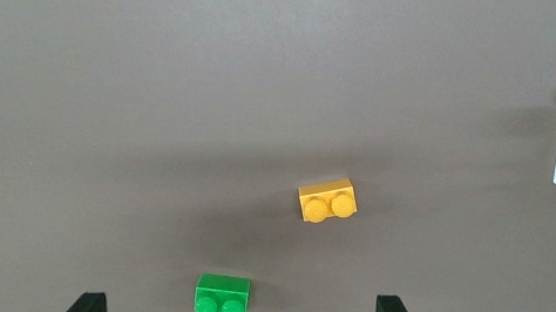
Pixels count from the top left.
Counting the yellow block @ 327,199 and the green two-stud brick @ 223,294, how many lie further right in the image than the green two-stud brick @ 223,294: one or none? One
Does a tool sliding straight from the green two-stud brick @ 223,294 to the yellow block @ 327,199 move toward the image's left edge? No
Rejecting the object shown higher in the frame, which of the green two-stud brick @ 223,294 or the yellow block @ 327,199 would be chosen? The green two-stud brick
